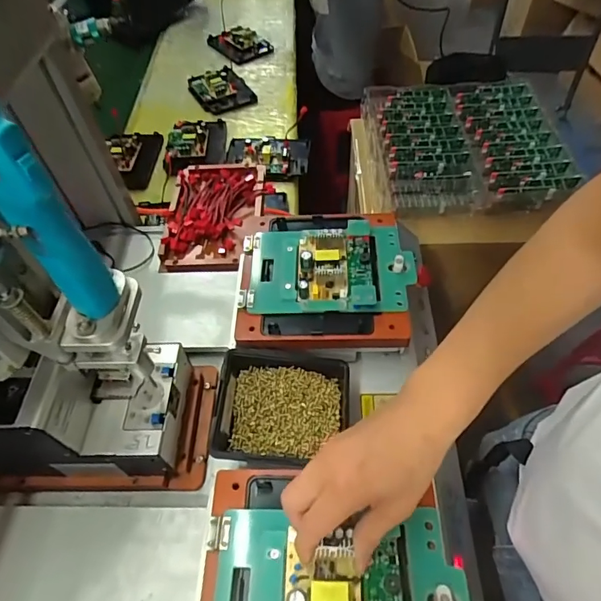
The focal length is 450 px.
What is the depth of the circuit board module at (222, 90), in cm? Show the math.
Edges: (187, 80), (257, 102)
Real span ≈ 19.1 cm
Apparent span = √((257 − 187)² + (102 − 80)²) = 73 px
Depth = focal length × real span / apparent span = 450 × 19.1 / 73 = 117.7 cm
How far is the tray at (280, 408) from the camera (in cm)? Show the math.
Edges: (215, 406), (349, 406)
Real span ≈ 14.2 cm
Apparent span = 349 − 215 = 134 px
Depth = focal length × real span / apparent span = 450 × 14.2 / 134 = 47.7 cm
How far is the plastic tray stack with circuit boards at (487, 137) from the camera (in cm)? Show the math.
Edges: (376, 175), (574, 160)
Real span ≈ 39.5 cm
Apparent span = √((574 − 376)² + (175 − 160)²) = 199 px
Depth = focal length × real span / apparent span = 450 × 39.5 / 199 = 89.3 cm
